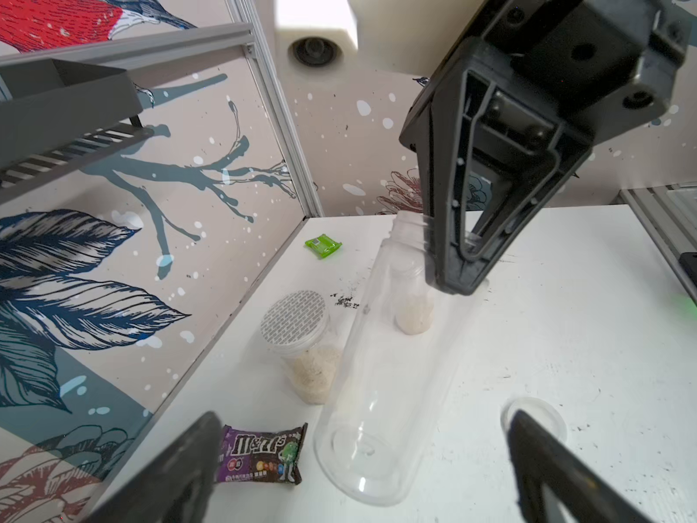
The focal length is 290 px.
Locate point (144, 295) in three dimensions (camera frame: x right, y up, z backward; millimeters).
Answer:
(-326, -50, -490)

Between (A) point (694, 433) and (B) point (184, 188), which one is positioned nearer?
(A) point (694, 433)

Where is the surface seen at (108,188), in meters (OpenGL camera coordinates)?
(-0.349, 0.101, -0.443)

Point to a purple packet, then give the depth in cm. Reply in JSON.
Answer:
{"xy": [260, 455], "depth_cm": 35.1}

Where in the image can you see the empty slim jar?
(392, 385)

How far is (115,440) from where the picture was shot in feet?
1.47

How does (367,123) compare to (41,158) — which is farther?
(367,123)

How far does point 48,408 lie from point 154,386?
0.414ft

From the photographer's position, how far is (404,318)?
0.418ft

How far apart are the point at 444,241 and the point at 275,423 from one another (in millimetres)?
379

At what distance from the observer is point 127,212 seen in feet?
1.53

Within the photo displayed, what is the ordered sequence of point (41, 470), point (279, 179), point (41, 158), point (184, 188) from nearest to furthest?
point (41, 158)
point (41, 470)
point (184, 188)
point (279, 179)

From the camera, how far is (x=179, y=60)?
1.727 feet

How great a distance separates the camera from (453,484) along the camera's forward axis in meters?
0.30

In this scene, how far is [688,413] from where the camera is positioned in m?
0.28

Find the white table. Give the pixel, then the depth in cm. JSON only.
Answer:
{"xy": [579, 317], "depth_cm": 39.3}

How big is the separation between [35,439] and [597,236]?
0.86 meters

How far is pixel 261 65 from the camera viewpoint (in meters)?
0.66

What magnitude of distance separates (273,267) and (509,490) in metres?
0.56

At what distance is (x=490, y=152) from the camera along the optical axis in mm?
126
